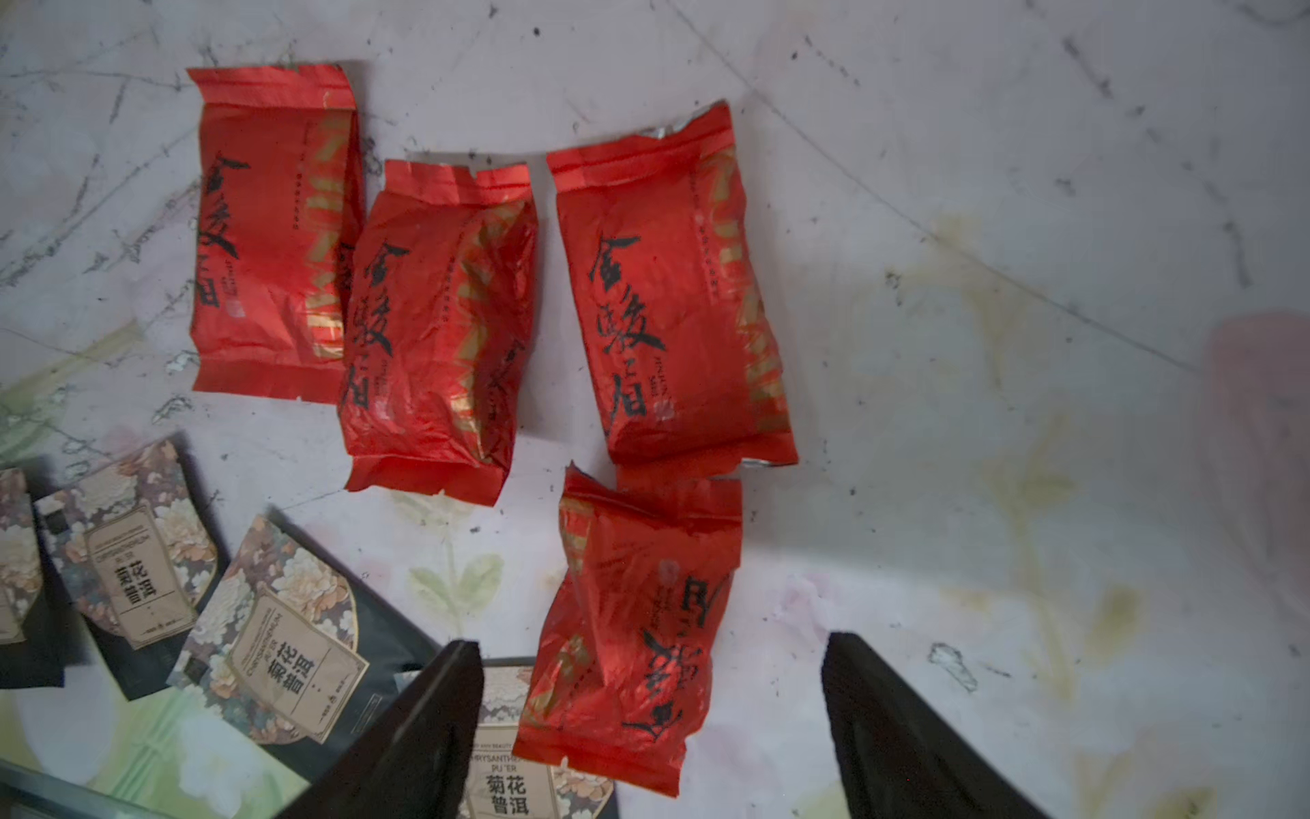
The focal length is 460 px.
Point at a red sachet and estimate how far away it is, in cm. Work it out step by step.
Location: (638, 602)
Endpoints: (604, 776), (656, 497)
Apparent size = √((656 - 604)² + (776 - 497)²) = 284 px
Physical size ≈ 8.5 cm
Depth = focal length × physical size / apparent size = 460 × 8.5 / 284 = 13.8 cm
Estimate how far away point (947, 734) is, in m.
0.07
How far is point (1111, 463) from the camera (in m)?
0.13
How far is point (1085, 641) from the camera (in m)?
0.14
